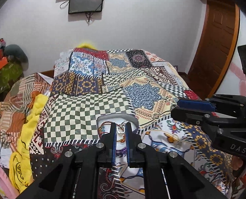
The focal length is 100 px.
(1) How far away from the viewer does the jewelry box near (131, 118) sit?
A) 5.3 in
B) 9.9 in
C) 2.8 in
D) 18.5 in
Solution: B
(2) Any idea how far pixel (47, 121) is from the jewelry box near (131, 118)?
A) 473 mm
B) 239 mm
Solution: B
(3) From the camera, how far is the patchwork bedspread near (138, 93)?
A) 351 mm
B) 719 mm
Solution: A
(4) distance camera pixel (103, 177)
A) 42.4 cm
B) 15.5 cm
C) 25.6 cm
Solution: B
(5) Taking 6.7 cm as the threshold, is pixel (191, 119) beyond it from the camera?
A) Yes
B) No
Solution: A
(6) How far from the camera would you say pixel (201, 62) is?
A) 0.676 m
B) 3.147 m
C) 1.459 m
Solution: C
